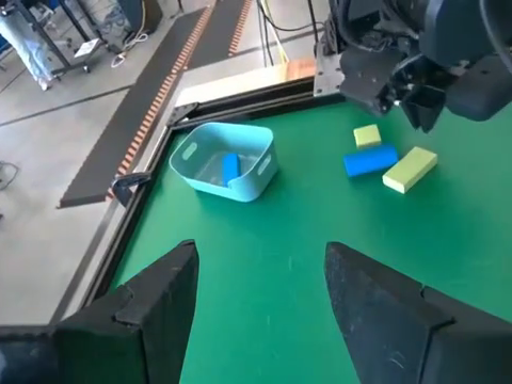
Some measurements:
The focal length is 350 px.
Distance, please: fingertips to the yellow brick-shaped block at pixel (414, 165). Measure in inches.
The gap from the gripper tips to the yellow brick-shaped block at pixel (414, 165) is around 14.7 in.
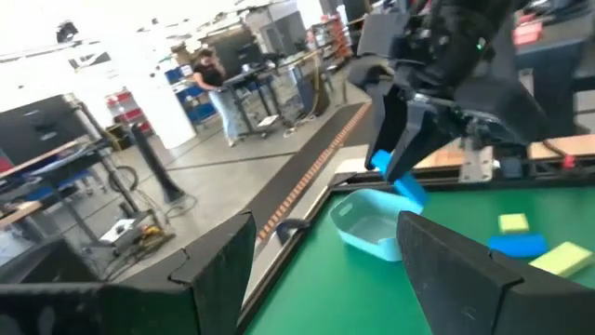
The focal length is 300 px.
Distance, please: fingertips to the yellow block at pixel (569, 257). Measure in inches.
The gap from the gripper tips to the yellow block at pixel (569, 257) is around 17.1 in.
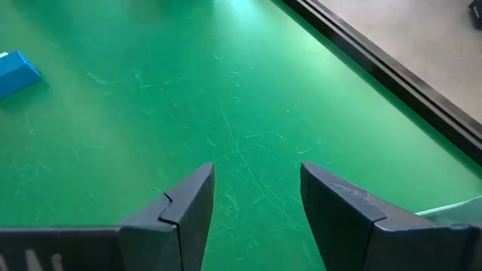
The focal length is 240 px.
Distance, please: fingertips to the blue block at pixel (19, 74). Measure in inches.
The gap from the gripper tips to the blue block at pixel (19, 74) is around 13.6 in.
